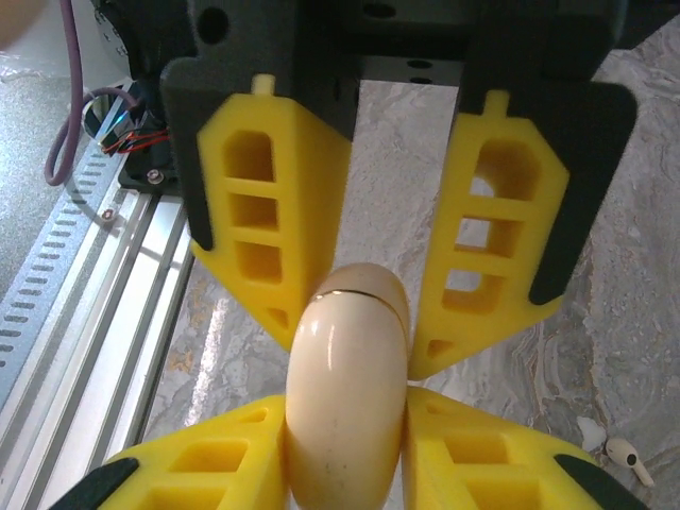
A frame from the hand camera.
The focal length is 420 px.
1. Report the depth difference of the surface at (170, 252) with respect to the surface at (300, 430). I need it in cm.
26.5 centimetres
2. Give me the depth of the surface at (436, 445). I need it in cm.
6.7 centimetres
3. Which of the surface at (249, 233) and the surface at (385, 116) is at the front, depth-wise?
the surface at (249, 233)
4. What's the z-distance of the surface at (258, 168) from the camera in cm?
8.5 centimetres
5. Camera distance of the surface at (258, 163) in cm?
8.5 centimetres
6. Can you estimate how far the surface at (385, 116) is from the surface at (170, 252) in cm?
24.4 centimetres
